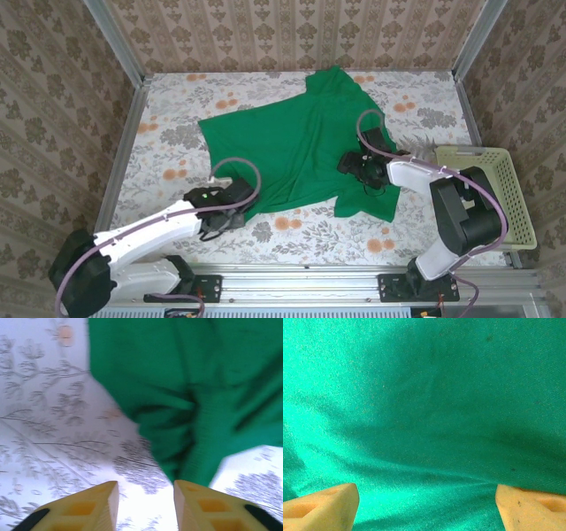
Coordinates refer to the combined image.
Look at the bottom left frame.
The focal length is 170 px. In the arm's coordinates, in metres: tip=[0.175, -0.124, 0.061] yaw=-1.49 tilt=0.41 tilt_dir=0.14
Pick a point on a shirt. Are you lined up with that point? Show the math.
Shirt: pixel (185, 393)
Spot straight below the gripper: (147, 463)
Gap right in the image ≈ 0.032 m
Gap up in the image ≈ 0.057 m
Image right, in the arm's axes = (cos(yaw), sin(yaw)) = (cos(-1.49), sin(-1.49)) = (0.081, -0.997)
Image up, in the arm's axes = (-sin(yaw), cos(yaw)) = (0.997, 0.081)
Move = gap right × image right + gap up × image up = 0.032 × (0.081, -0.997) + 0.057 × (0.997, 0.081) = (0.059, -0.027) m
Goal = tip + move = (0.175, -0.124) + (0.059, -0.027) = (0.234, -0.151) m
Length of the move = √(0.059² + (-0.027)²) = 0.065 m
Lined up (within 0.02 m)? 0.065 ≥ 0.02, so no
